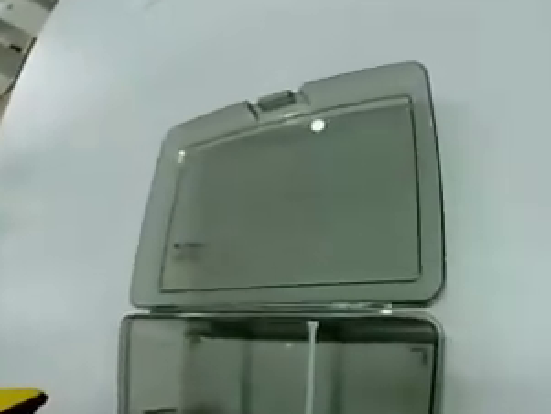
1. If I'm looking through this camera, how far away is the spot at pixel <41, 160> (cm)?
I'd say 44.9 cm.
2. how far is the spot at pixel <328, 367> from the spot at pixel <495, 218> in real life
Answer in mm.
Just about 108 mm.
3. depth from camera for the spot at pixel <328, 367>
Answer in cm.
I'd say 17.4 cm.
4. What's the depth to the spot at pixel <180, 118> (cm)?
Around 29.9 cm.
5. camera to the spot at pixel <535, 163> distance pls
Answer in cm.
It's about 15.7 cm away.
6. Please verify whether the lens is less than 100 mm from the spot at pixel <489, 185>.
no
